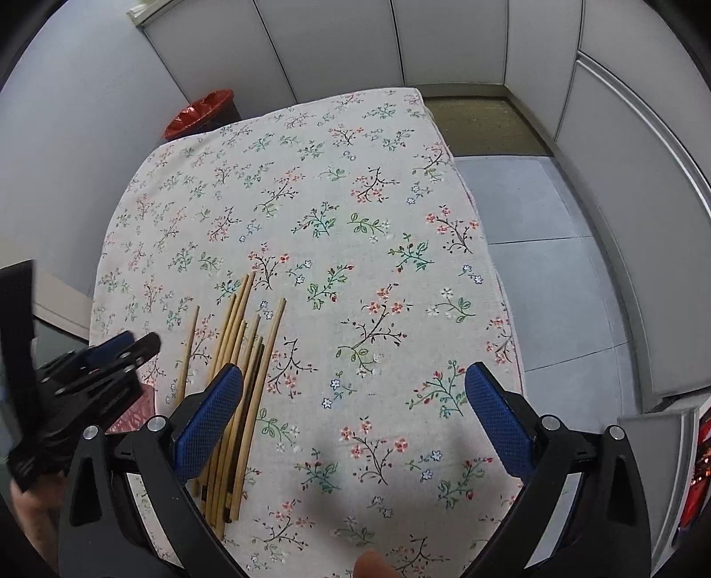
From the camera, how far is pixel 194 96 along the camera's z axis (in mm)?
698

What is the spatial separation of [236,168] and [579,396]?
30.42 inches

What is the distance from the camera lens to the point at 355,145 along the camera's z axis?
325 millimetres

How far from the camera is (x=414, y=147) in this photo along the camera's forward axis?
303mm

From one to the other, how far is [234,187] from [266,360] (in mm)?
253

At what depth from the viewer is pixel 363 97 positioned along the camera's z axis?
0.373m

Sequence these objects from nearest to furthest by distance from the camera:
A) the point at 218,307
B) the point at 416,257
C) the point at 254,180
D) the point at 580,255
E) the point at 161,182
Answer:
the point at 416,257 → the point at 218,307 → the point at 254,180 → the point at 161,182 → the point at 580,255

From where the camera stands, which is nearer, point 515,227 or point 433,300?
point 433,300

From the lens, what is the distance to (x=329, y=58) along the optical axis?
659 mm

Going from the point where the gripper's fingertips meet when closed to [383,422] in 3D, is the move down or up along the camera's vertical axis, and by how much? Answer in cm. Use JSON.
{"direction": "down", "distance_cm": 6.7}

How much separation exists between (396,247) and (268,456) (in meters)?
0.227

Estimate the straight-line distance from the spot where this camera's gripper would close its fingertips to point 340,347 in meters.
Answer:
0.103

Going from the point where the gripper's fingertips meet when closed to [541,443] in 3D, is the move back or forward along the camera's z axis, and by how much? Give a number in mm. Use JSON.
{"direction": "back", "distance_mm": 71}

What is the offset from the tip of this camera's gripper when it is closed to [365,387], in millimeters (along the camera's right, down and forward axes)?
(7, 41, 82)

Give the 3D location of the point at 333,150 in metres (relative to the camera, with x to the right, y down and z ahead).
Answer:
(-0.029, -0.185, 0.329)

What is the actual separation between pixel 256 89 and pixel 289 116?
1.962 ft

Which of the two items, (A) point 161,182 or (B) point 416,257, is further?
(A) point 161,182

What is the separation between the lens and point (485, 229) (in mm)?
586

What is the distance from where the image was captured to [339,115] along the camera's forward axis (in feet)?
1.183

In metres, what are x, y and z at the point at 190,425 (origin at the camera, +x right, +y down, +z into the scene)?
(-0.053, 0.043, 0.069)

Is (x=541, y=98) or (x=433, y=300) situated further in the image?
(x=541, y=98)

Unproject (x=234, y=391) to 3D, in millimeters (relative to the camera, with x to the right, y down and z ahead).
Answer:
(-51, 43, 103)

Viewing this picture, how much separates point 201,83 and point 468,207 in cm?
102.3

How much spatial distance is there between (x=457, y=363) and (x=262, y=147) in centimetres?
39.5

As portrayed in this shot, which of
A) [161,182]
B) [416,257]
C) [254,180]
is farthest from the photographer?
[161,182]

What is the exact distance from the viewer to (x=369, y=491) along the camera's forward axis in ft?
0.572

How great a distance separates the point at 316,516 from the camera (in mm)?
171
